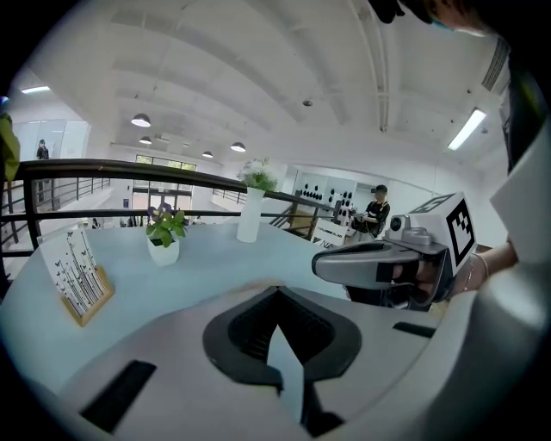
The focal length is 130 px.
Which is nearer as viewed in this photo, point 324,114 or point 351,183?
point 324,114

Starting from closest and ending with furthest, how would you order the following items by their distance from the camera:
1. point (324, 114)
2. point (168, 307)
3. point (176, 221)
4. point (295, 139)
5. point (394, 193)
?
point (168, 307)
point (176, 221)
point (394, 193)
point (324, 114)
point (295, 139)

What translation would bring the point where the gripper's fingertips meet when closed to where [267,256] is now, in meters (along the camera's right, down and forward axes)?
(-0.038, 0.079, 0.372)

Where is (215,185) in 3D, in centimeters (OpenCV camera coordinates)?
(-35.3, -21.2, 71.6)

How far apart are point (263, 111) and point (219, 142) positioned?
2523 millimetres

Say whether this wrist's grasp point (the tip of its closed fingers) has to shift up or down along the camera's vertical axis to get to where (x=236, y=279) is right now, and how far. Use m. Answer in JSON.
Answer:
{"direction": "down", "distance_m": 0.097}

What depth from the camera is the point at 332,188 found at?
464.6cm

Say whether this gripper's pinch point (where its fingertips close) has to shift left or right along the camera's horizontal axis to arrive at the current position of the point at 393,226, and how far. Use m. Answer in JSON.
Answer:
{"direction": "right", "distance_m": 0.145}

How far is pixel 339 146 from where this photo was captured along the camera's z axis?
3.052 metres

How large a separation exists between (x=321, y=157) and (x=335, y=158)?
40.0 cm

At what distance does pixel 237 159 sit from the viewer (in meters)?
5.287

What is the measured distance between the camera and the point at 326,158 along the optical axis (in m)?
3.301

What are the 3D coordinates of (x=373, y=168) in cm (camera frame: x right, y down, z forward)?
(240.9, -130.7, 263.2)

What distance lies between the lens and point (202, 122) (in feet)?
11.432

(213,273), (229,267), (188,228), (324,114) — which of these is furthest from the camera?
(324,114)

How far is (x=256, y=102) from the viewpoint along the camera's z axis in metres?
2.802

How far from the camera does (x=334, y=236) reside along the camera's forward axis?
1.382 m

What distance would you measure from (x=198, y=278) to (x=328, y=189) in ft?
17.035

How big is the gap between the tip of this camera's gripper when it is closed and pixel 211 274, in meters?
0.270

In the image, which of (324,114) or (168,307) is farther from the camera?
(324,114)

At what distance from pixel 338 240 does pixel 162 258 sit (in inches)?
57.87

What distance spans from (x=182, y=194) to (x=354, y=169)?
6.177m

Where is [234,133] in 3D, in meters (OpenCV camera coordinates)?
(-1.526, -3.317, 4.215)

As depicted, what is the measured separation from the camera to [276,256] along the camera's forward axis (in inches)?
19.69

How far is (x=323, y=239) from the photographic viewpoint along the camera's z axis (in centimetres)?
145.6

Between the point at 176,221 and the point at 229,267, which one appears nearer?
the point at 176,221

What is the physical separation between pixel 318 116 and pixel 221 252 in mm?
4166
